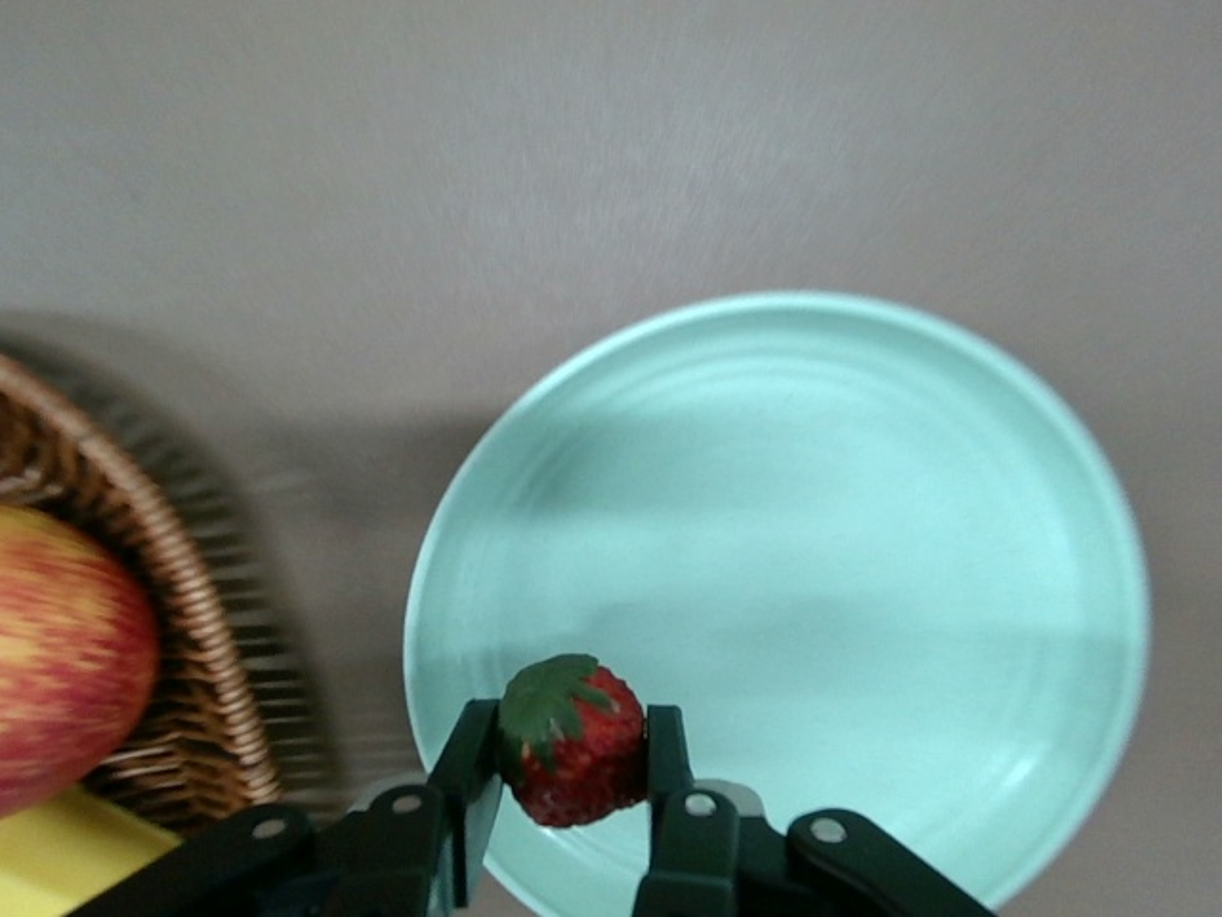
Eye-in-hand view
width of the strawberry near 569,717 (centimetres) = 2.7
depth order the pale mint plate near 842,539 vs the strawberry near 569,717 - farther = pale mint plate
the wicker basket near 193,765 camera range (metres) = 0.219
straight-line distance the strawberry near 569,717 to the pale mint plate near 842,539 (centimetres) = 10.7
